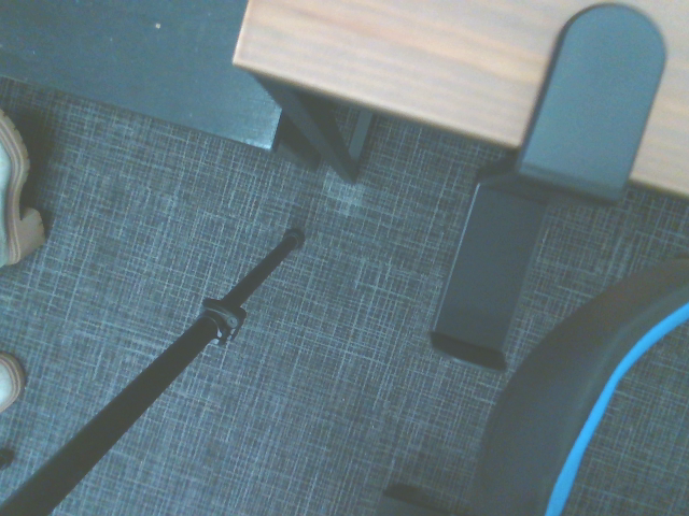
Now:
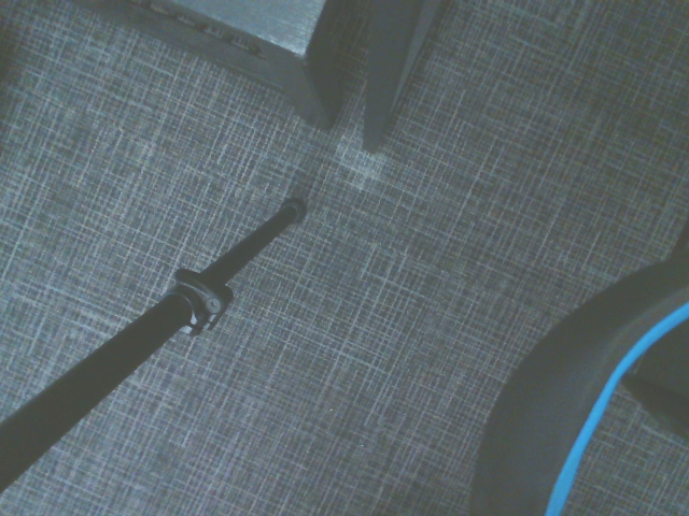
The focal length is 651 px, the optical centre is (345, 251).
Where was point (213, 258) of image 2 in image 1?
[233, 284]
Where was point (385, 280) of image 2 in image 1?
[376, 287]
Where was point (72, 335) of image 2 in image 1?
[127, 360]
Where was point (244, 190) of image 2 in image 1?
[252, 226]
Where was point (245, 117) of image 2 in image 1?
[247, 167]
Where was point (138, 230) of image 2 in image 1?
[171, 268]
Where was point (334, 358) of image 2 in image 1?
[341, 356]
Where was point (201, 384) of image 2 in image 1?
[235, 389]
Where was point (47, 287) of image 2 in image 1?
[103, 322]
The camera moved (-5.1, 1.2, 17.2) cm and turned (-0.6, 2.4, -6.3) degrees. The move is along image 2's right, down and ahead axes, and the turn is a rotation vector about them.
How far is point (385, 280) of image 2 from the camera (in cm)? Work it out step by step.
Same point in image 1: (376, 287)
Lens distortion: small
With the camera's turn undone = (376, 287) rotated by (0.6, -2.4, 6.3) degrees = (345, 282)
Disparity in x = 345 - 385 = -40 px
Pixels from centre = 345 - 345 = 0 px
Depth = (focal length * move right - pixels from centre * move ahead) / disparity = (651 * (-5.1) - 0 * 17.2) / (-40) = (-3320.1 - 0) / (-40) = -3320.1 / (-40) = 83.0 cm
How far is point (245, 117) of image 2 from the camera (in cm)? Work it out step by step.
Same point in image 1: (247, 167)
Lens distortion: small
With the camera's turn undone = (247, 167) rotated by (0.6, -2.4, 6.3) degrees = (229, 148)
Disparity in y = 148 - 117 = 31 px
Pixels from centre = 148 - 251 = -103 px
Depth = (focal length * move down - pixels from centre * move ahead) / disparity = (651 * 1.2 - (-103) * 17.2) / 31 = (781.2 - (-1771.6)) / 31 = 2552.8 / 31 = 82.3 cm
